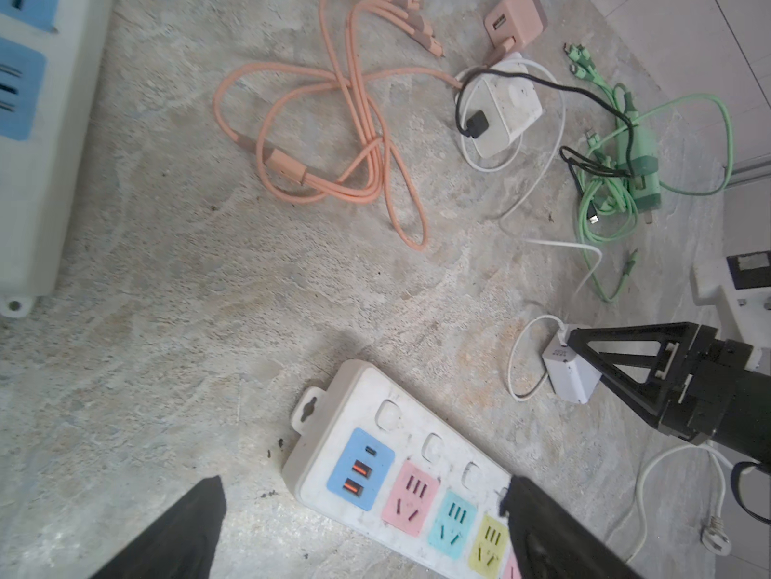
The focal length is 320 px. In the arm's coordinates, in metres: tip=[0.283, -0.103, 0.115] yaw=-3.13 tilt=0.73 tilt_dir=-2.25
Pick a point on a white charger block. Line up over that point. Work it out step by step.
White charger block: pixel (569, 373)
Where the gripper would land: (268, 413)
Error right in the picture: about 0.272 m
Error up in the picture: about 0.007 m
Picture right, in the arm's axes = (cos(yaw), sin(yaw)) = (cos(-3.13), sin(-3.13)) = (-1.000, -0.012)
Picture up, in the arm's axes = (-sin(yaw), cos(yaw)) = (0.012, -1.000)
Move = error right * picture right + error up * picture up = 0.272 * (-1.000, -0.012) + 0.007 * (0.012, -1.000) = (-0.272, -0.010) m
Target = tip + move = (0.283, -0.103) + (-0.272, -0.010) = (0.011, -0.113) m
Distance to move = sqrt((-0.272)^2 + (-0.010)^2) = 0.272 m
Lined up before the move (within 0.02 m)? 0.272 >= 0.02, so no
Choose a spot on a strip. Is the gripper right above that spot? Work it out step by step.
Strip: pixel (409, 481)
Where the gripper would land: (268, 413)
Error right in the picture: about 0.080 m
Error up in the picture: about -0.042 m
Picture right, in the arm's axes = (cos(yaw), sin(yaw)) = (cos(-3.13), sin(-3.13)) = (-1.000, -0.012)
Picture up, in the arm's axes = (-sin(yaw), cos(yaw)) = (0.012, -1.000)
Move = error right * picture right + error up * picture up = 0.080 * (-1.000, -0.012) + (-0.042) * (0.012, -1.000) = (-0.081, 0.041) m
Target = tip + move = (0.283, -0.103) + (-0.081, 0.041) = (0.202, -0.062) m
Distance to move = sqrt((-0.081)^2 + 0.041^2) = 0.091 m
Lined up (within 0.02 m)? 0.091 >= 0.02, so no
